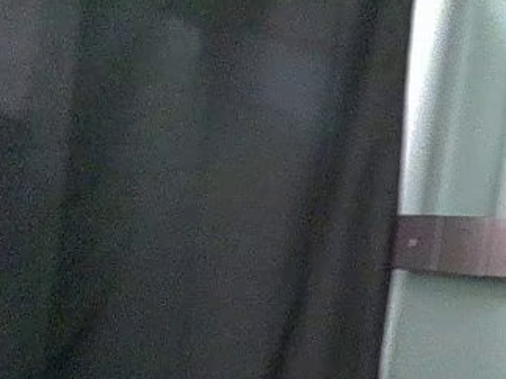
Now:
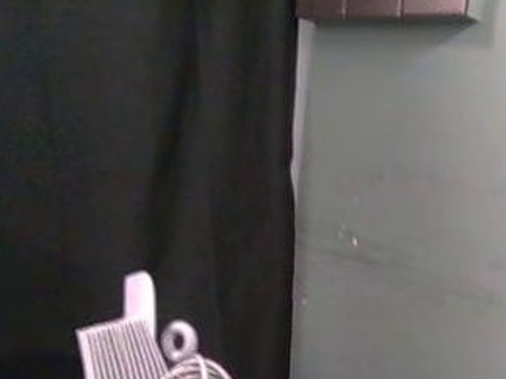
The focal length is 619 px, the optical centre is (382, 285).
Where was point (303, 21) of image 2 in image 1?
[397, 270]
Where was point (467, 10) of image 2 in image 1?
out of view
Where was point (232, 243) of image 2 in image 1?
out of view
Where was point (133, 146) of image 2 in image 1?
[246, 369]
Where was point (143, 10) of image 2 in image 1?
[270, 261]
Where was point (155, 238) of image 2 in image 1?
out of view
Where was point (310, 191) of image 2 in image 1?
out of view
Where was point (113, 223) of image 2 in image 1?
out of view
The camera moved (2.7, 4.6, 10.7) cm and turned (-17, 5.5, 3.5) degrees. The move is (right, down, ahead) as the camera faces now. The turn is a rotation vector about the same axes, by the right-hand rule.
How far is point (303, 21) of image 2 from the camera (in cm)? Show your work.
Match in image 1: (397, 270)
Lens distortion: small
Corrected for the turn = (397, 270) rotated by (17, -5.5, -3.5) degrees = (329, 80)
Parallax in y = 80 - 21 = 59 px
Pixels from centre = 80 - 285 = -205 px
Depth = (focal length * move down - pixels from centre * move ahead) / parallax = (619 * 4.6 - (-205) * 10.7) / 59 = (2847.4 - (-2193.5)) / 59 = 5040.9 / 59 = 85.4 cm
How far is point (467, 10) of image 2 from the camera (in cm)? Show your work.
Match in image 1: out of view, so can't triangulate
Estimated depth ~ 68.6 cm
